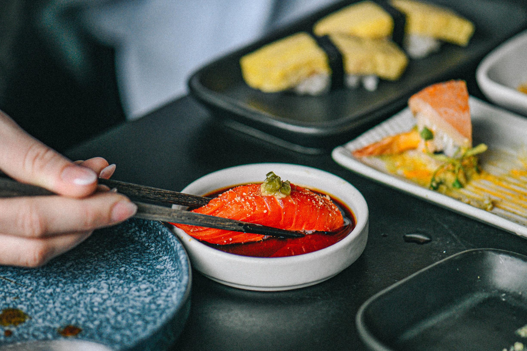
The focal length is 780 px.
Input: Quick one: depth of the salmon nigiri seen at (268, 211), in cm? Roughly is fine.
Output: ~38 centimeters.
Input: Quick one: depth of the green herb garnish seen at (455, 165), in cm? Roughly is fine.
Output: ~46 centimeters.
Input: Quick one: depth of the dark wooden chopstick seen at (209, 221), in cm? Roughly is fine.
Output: ~36 centimeters.
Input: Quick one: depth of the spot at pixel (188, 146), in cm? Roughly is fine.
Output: ~52 centimeters.
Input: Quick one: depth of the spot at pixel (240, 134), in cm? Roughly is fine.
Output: ~54 centimeters.
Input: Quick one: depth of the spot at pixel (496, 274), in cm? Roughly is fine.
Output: ~37 centimeters.
